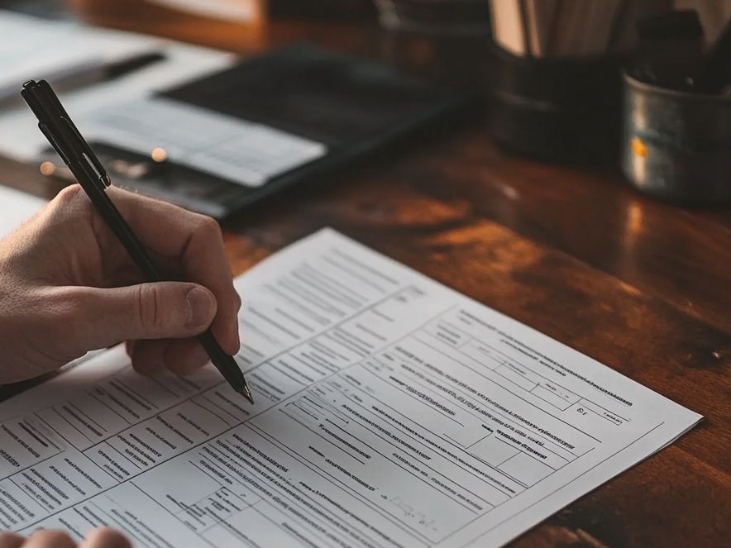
The length of the black pen at pixel [105, 208] is about 0.149 metres.
